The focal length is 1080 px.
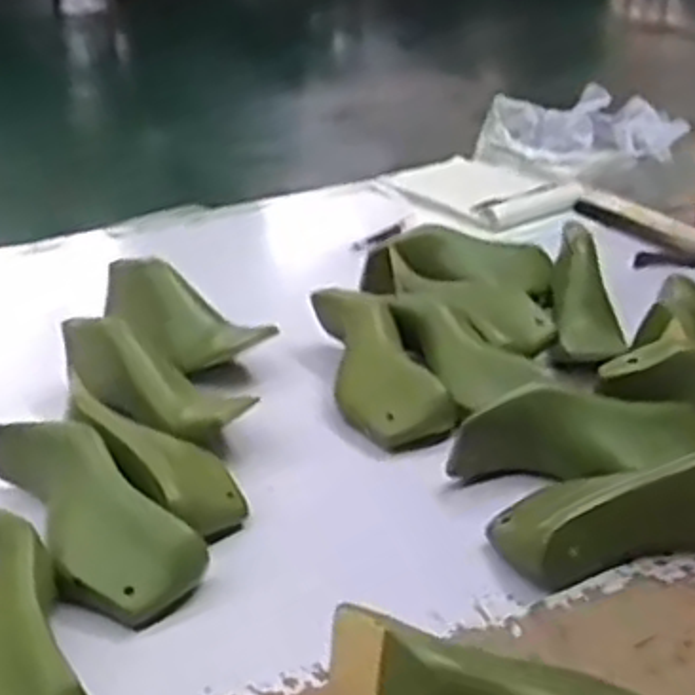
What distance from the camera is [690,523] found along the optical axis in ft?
2.665

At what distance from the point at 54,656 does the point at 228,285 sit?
0.959m

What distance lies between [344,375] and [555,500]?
27.4 centimetres

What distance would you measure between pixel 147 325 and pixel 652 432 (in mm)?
505

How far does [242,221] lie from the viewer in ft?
5.224

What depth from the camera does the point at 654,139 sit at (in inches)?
73.23

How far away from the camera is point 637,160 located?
1818 mm

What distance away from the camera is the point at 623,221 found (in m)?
1.451

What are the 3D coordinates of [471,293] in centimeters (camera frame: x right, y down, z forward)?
(12.5, -5.4, 109.1)

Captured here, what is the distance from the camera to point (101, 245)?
1.418 meters

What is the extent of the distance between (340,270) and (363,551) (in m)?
0.718

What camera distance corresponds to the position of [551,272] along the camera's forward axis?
3.941ft

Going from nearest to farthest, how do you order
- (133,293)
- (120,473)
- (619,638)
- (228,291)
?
(619,638)
(120,473)
(133,293)
(228,291)

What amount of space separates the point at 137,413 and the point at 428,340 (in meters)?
0.297

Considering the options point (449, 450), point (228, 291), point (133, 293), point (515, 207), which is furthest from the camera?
point (228, 291)

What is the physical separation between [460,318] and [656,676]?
442mm

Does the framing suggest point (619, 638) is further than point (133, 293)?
No

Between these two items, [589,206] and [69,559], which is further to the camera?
[589,206]

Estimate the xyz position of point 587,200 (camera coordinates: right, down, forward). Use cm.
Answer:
(32.8, -20.1, 149.3)

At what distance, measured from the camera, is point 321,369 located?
3.535ft

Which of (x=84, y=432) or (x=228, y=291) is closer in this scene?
(x=84, y=432)

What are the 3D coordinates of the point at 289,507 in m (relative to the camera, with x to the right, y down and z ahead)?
(-0.047, 0.131, 0.884)

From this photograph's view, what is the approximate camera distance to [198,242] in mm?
1582
